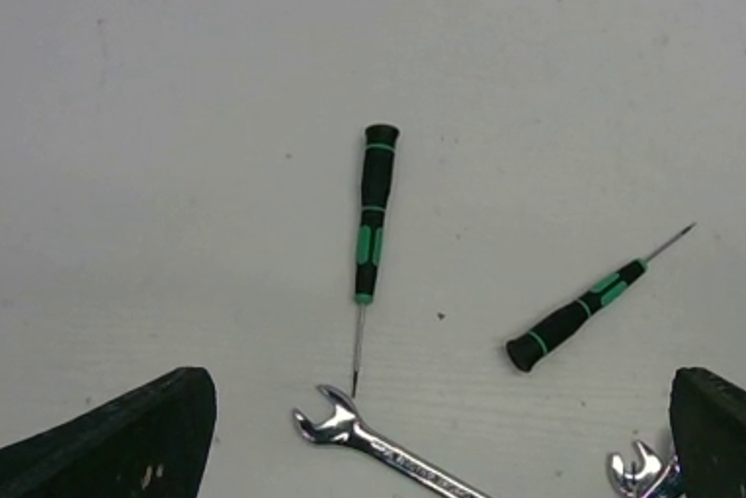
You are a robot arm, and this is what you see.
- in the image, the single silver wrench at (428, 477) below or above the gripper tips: below
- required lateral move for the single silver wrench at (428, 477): left
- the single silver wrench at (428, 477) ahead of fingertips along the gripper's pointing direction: 9 centimeters
